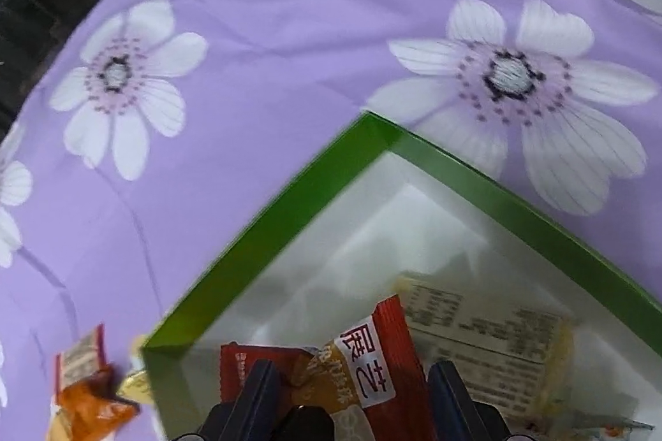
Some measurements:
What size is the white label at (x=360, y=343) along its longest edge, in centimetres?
about 2.7 cm
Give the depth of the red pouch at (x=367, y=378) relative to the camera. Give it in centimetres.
about 12.4 cm
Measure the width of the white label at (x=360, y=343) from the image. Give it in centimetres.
about 1.3 cm
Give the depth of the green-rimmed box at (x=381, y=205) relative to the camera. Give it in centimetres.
about 26.0 cm
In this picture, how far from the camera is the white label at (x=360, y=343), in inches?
about 5.0 in
